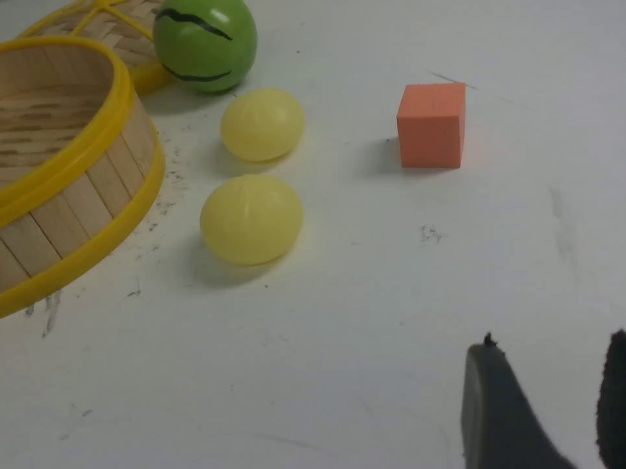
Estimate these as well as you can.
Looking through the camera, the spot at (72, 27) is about 533 millimetres away.
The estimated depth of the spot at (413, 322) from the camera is 267 millimetres.
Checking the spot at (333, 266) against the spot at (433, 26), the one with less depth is the spot at (333, 266).
